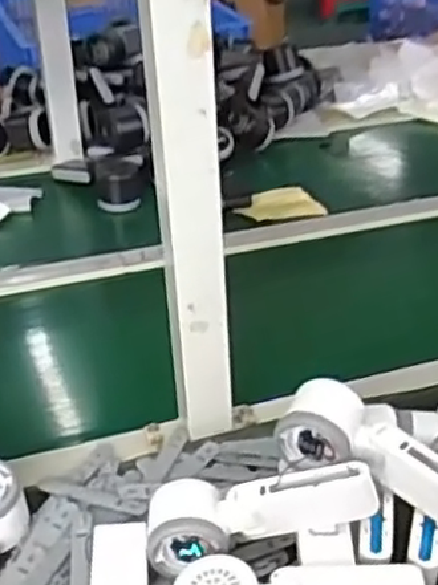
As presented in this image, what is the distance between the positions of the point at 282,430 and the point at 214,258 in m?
0.143

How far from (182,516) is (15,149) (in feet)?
2.879

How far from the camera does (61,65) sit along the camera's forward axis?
1.306 metres

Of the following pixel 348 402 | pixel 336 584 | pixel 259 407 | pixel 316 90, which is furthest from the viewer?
pixel 316 90

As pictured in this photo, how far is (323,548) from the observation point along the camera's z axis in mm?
618

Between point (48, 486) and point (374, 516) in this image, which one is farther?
point (48, 486)

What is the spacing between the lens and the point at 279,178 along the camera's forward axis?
1.444 m

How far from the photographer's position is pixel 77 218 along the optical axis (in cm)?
132.8

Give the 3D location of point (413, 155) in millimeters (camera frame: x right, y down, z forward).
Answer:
(336, -235, 1548)

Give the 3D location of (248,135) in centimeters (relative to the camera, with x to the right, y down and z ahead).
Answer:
(4.6, -23.6, 137.5)

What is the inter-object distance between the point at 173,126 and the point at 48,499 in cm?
30.4

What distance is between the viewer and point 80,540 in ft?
2.137

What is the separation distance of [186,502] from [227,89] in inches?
38.46

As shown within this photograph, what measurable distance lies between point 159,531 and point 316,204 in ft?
2.241

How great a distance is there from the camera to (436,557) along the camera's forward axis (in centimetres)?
59.8

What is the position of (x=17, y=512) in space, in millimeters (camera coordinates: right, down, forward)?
(-154, 168, 672)

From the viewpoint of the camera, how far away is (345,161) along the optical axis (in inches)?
57.96

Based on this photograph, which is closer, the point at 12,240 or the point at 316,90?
the point at 12,240

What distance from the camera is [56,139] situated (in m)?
1.359

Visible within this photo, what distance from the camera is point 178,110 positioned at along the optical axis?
63.1 cm

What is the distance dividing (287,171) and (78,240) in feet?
1.160

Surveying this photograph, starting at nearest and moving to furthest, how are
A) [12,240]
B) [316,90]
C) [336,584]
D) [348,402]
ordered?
[336,584] → [348,402] → [12,240] → [316,90]

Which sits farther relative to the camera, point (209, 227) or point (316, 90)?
point (316, 90)
